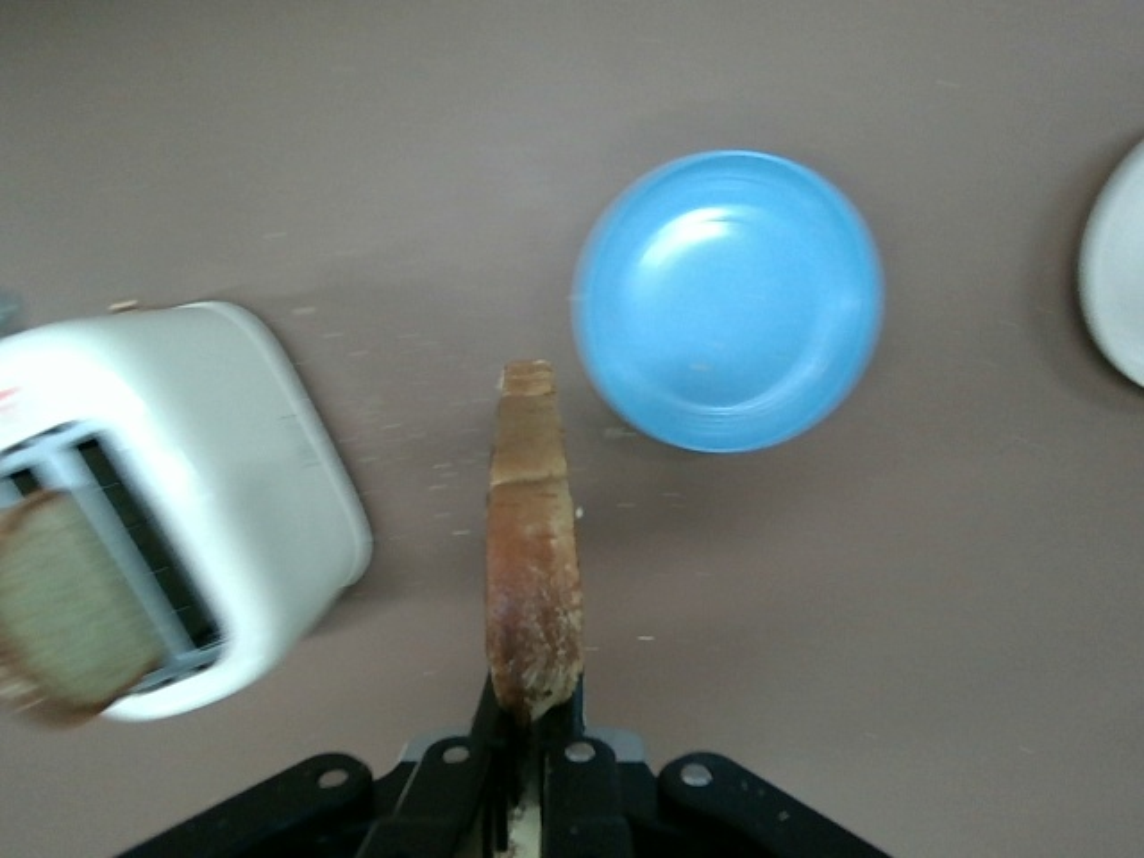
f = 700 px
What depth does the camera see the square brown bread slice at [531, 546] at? ~13.3 cm
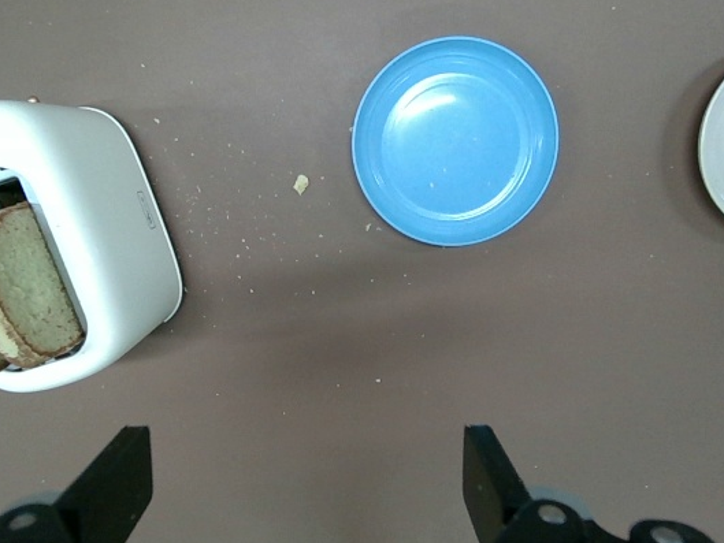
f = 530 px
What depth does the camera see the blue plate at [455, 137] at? ~52.0 cm
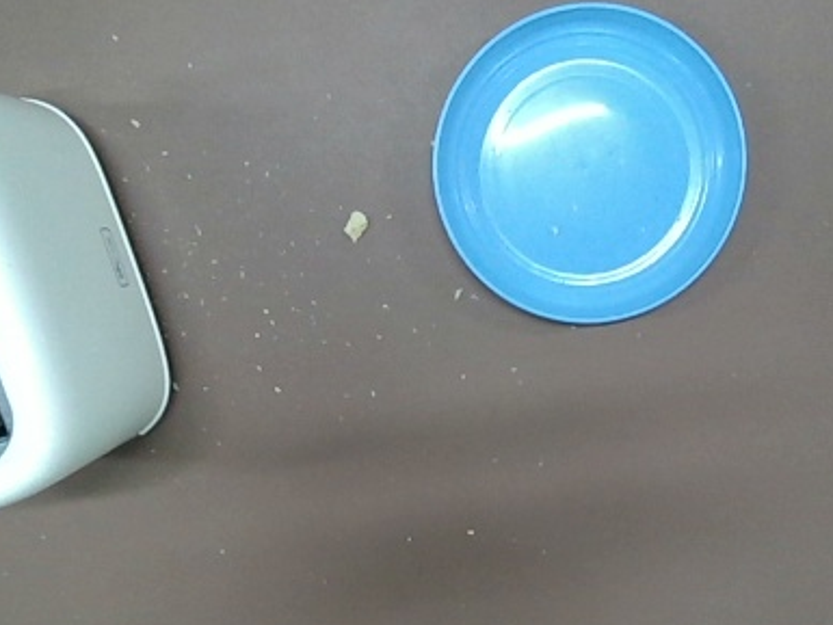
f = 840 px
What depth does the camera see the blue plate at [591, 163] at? ~54.1 cm
